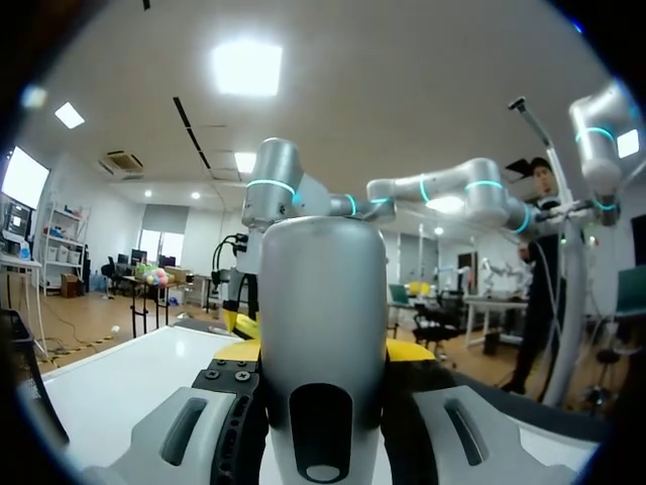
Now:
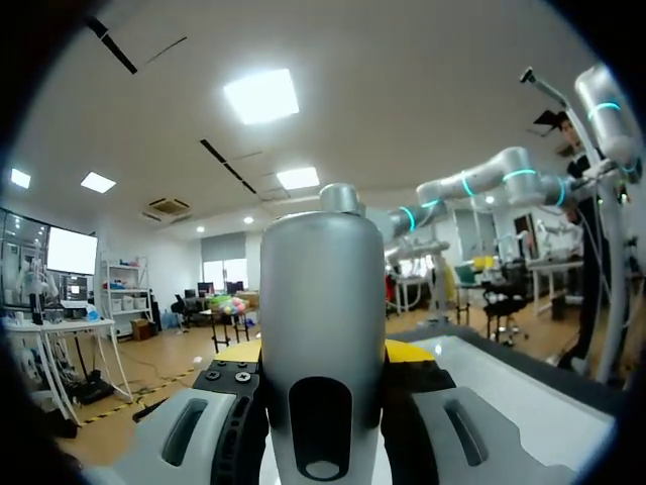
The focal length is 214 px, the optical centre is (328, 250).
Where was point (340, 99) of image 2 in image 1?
[320, 93]
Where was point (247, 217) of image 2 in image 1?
[195, 192]
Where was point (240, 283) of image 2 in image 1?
[173, 259]
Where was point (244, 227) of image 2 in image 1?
[190, 202]
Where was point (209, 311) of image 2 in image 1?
[133, 278]
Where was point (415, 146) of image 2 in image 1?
[378, 160]
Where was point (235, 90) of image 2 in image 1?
[224, 53]
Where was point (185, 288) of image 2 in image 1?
[119, 252]
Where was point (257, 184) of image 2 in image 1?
[213, 159]
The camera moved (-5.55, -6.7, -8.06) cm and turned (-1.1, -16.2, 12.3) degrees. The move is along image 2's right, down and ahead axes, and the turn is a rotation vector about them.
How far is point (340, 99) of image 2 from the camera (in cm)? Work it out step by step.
Match in image 1: (320, 93)
Lens distortion: too large to triangulate
Depth ~ 173.1 cm
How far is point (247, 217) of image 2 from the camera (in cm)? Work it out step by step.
Match in image 1: (195, 192)
Lens distortion: too large to triangulate
Depth ~ 449.6 cm
